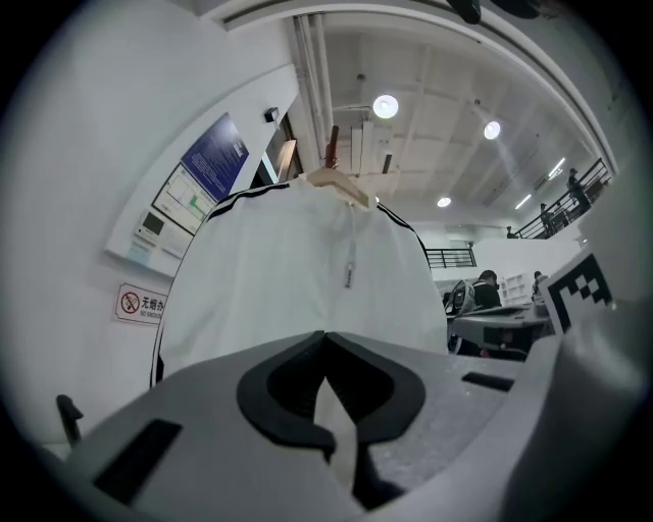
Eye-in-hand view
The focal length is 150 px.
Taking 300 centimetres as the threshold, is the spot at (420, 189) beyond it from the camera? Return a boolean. True
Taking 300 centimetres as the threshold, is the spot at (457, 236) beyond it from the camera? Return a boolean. True
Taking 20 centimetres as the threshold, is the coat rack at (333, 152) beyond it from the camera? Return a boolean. True
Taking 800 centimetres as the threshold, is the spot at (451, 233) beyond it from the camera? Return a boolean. False
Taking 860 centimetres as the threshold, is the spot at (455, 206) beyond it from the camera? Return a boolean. False
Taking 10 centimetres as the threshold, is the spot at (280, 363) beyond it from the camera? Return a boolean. False
